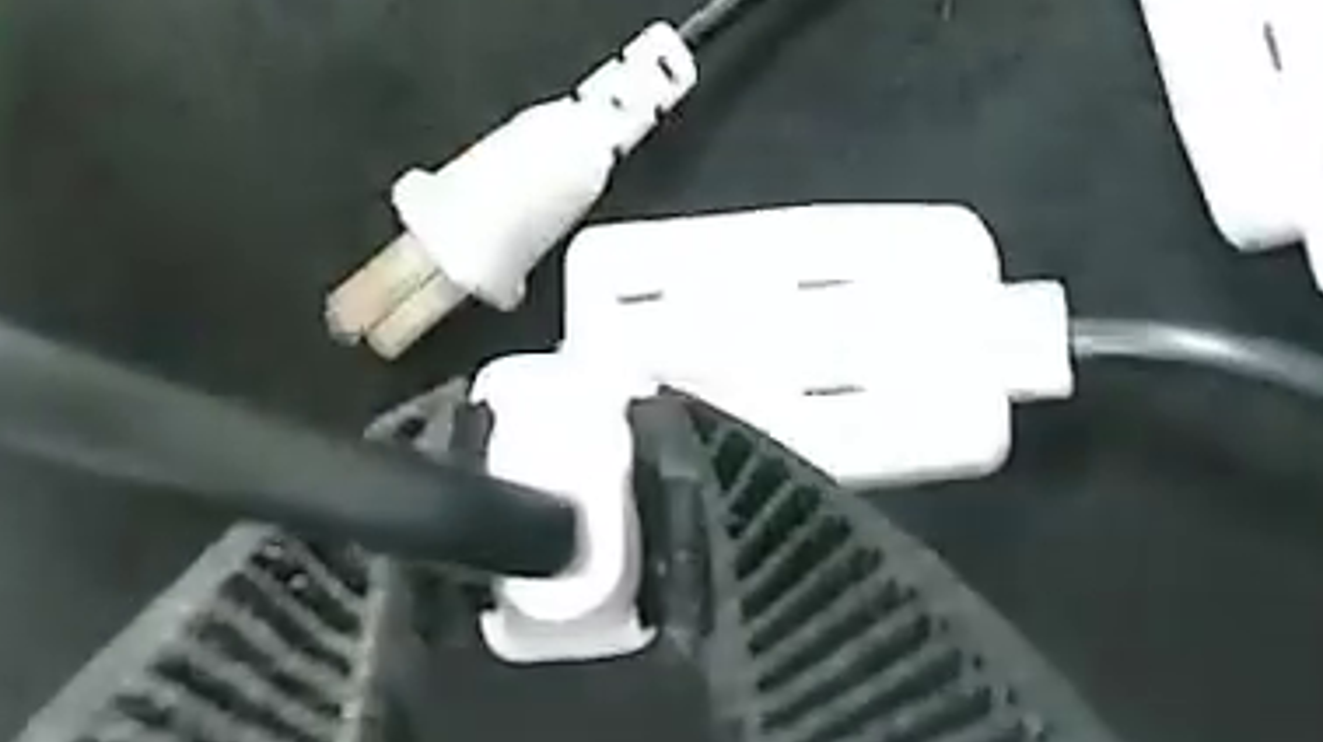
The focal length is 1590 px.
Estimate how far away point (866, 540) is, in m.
0.108
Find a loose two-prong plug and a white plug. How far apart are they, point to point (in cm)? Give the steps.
Loose two-prong plug: pixel (502, 194), depth ~ 18.8 cm
White plug: pixel (565, 428), depth ~ 12.7 cm
Offset across the image ~ 2.3 cm
Depth offset = 18.8 - 12.7 = 6.1 cm
Straight-line distance = sqrt(offset across the image**2 + depth offset**2) = sqrt(2.3**2 + 6.1**2) = 6.5 cm
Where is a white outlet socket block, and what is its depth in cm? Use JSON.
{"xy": [785, 337], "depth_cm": 17.3}
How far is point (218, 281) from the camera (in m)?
0.214
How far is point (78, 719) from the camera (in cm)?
9.1
